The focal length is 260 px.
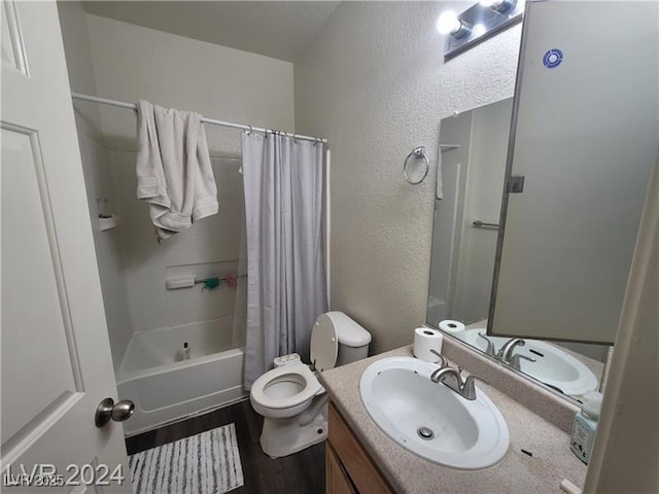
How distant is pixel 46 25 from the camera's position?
524mm

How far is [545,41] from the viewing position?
55 centimetres

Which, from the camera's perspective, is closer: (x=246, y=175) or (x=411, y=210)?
(x=411, y=210)

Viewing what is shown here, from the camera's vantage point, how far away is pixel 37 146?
1.63 feet

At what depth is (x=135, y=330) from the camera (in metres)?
2.19

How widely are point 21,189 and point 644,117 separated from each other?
3.95 ft

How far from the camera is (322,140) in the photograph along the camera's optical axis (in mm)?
1862

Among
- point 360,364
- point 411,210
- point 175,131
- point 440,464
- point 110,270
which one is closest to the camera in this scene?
point 440,464

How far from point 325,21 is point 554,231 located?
6.48 feet

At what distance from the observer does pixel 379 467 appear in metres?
0.70

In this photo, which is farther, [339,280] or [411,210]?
[339,280]

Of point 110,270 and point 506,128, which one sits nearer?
point 506,128

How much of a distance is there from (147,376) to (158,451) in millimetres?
430

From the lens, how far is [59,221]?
541mm

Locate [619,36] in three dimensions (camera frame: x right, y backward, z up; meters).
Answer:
(0.57, -0.50, 0.41)

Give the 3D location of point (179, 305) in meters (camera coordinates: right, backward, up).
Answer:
(-1.36, -2.33, -0.53)

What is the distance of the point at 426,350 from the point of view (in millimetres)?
1058

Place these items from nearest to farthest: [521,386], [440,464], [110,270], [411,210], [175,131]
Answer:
[440,464]
[521,386]
[411,210]
[175,131]
[110,270]

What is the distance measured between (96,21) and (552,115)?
273cm

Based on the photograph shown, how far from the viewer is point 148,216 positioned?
215 cm

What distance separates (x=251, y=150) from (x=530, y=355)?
175 cm

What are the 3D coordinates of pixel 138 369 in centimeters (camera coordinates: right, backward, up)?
(-139, -187, -90)

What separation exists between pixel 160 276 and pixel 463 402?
2381mm
